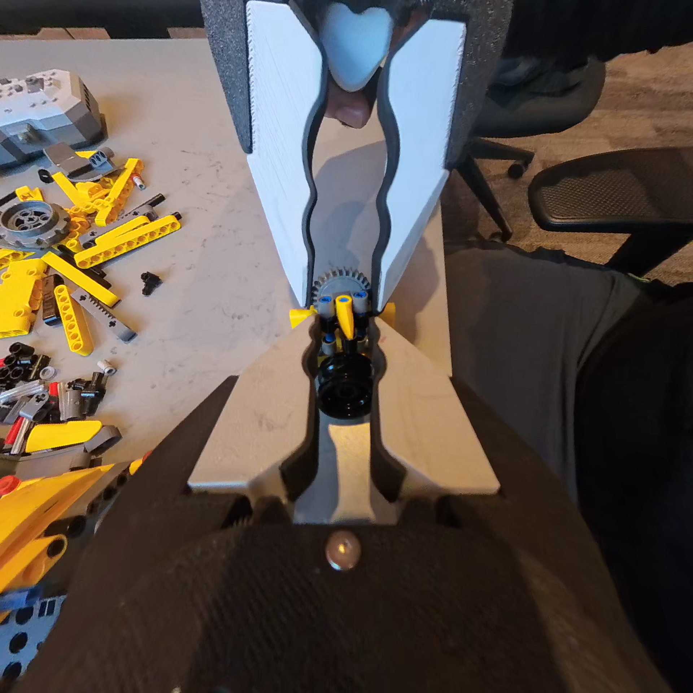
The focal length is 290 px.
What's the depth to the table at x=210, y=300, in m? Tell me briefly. The distance from the camera to the table at x=210, y=300 is 0.195 m.
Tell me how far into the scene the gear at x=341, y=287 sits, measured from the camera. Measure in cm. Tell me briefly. The range from the camera to the gear at x=341, y=287 is 13.5 cm.
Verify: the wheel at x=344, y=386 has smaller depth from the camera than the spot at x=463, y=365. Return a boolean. True
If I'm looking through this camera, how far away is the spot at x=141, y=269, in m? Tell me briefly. The spot at x=141, y=269 has a depth from the camera of 0.207 m.
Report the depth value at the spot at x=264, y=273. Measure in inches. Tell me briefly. Relative to the camera, the spot at x=264, y=273 sits at a depth of 8.0 in.
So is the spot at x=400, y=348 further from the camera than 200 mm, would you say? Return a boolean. False
